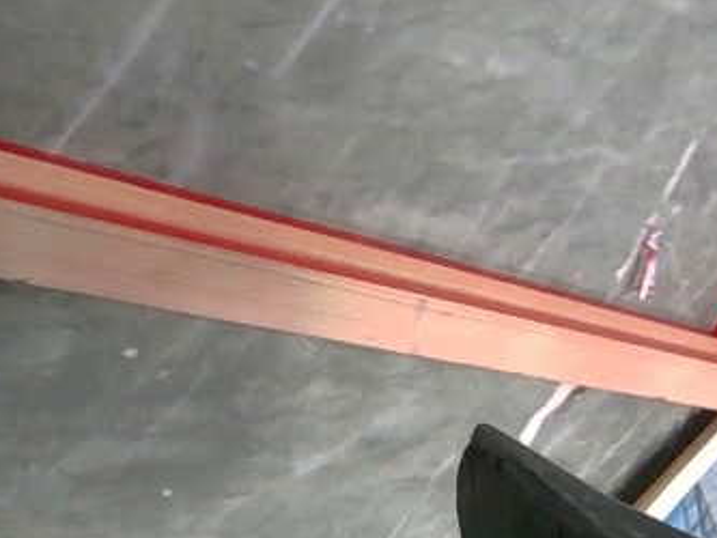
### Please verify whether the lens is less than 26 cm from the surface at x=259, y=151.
Yes

